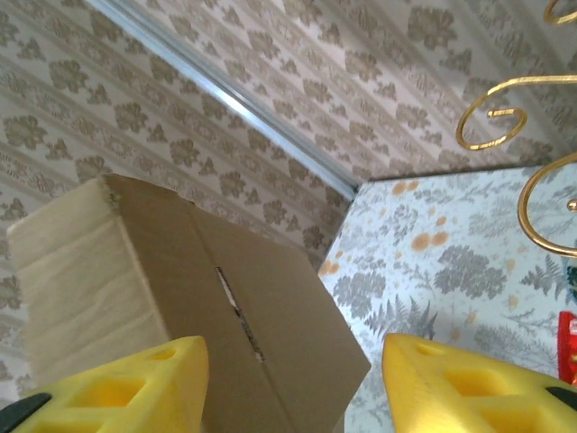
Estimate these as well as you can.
<question>How far from the camera would you say the point at (228, 32) is? [centimetres] Just the number.</question>
<answer>66.4</answer>
<question>How far into the scene is the point at (176, 271), counting from the camera? [centimetres] Just the number.</question>
<answer>15.8</answer>
<question>Estimate the camera's range to the slotted panel seen at (234, 306). [centimetres] Just the number.</question>
<answer>18.9</answer>
<question>What's the camera's distance to the point at (113, 259)? [centimetres] Just the number.</question>
<answer>14.3</answer>
<question>What distance separates the slotted panel seen at (234, 306) from the point at (228, 32)? [centimetres] Just the number.</question>
<answer>62.6</answer>
<question>how far is it the point at (302, 404) to the point at (408, 37)
[centimetres] Just the number.</question>
<answer>48.5</answer>
<question>What's the straight distance from the point at (97, 300) over to the point at (176, 271)? [centimetres] Just the number.</question>
<answer>3.3</answer>
